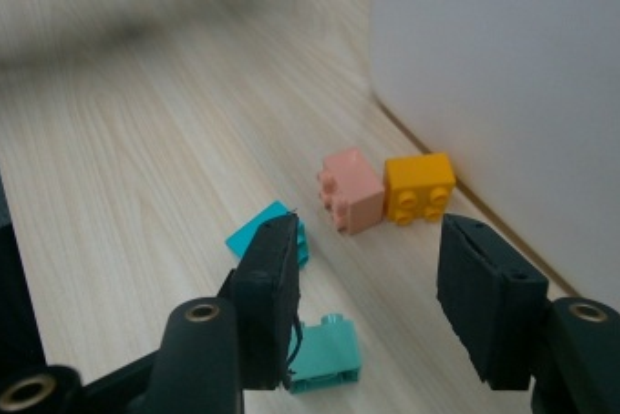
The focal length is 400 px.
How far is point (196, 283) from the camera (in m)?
0.200
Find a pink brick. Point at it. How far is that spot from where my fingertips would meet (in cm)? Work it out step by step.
Where the fingertips would meet: pixel (366, 241), depth ≈ 11.2 cm
Pink brick: pixel (351, 183), depth ≈ 19.2 cm
Ahead = object depth - fingertip depth = 19.2 - 11.2 = 8.0 cm
Right of the fingertips ≈ -0.1 cm
Down from the fingertips ≈ -2.3 cm
Total distance = √(ahead² + right² + down²) = √(8.0² + (-0.1)² + (-2.3)²) = 8.3 cm
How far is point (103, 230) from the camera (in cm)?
21.8
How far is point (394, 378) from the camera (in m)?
0.174
